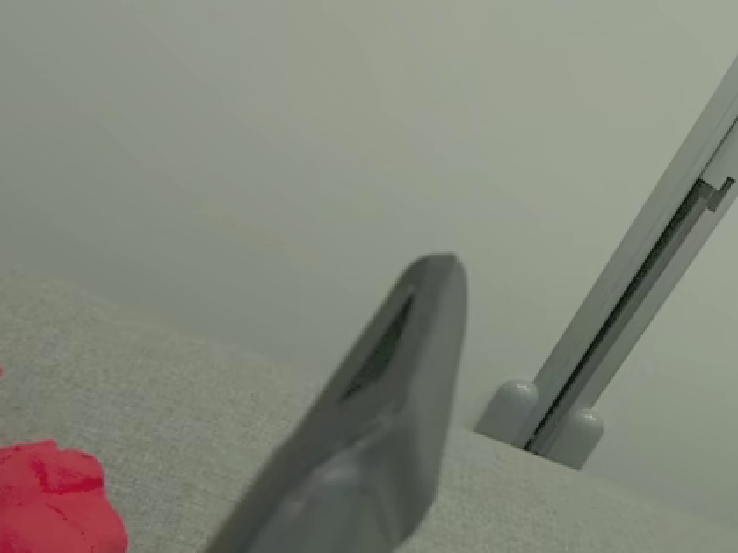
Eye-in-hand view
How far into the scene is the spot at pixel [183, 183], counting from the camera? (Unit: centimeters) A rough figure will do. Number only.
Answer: 75
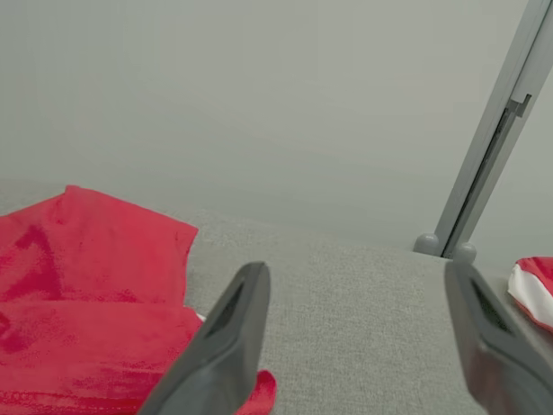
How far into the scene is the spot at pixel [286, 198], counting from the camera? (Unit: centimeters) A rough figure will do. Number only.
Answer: 73
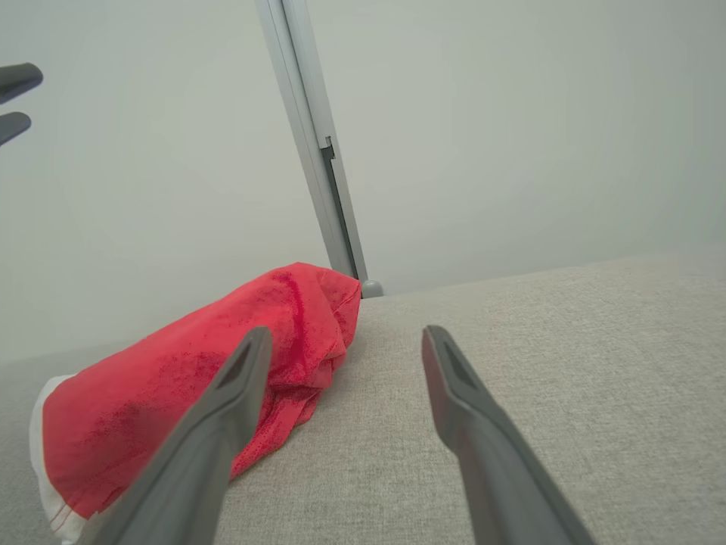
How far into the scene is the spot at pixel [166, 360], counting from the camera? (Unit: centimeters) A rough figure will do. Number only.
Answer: 18
